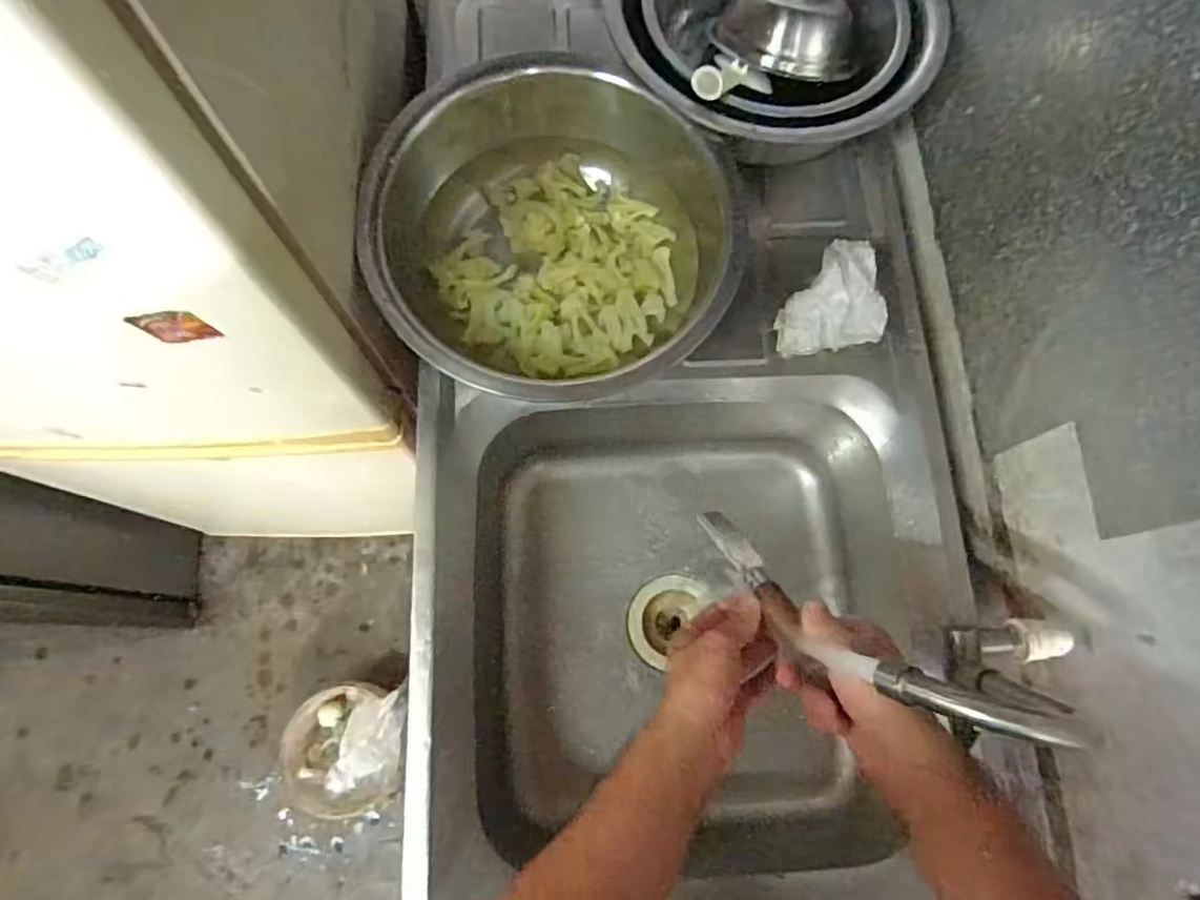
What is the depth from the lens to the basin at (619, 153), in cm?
63.1
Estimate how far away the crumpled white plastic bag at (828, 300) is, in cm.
65.2
